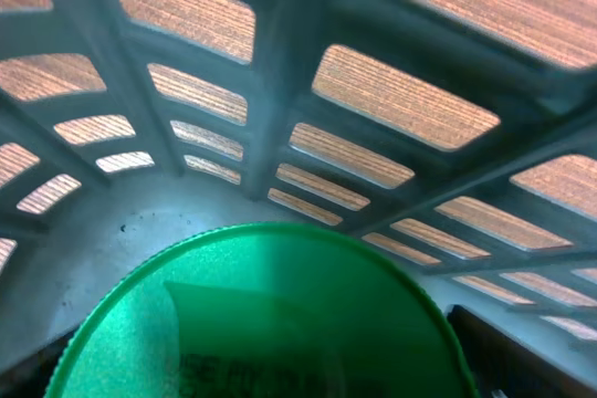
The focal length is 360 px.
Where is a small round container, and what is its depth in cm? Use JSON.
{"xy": [266, 311], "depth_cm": 5.8}
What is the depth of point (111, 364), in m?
0.055
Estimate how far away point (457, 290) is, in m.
0.130
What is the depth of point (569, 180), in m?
0.197
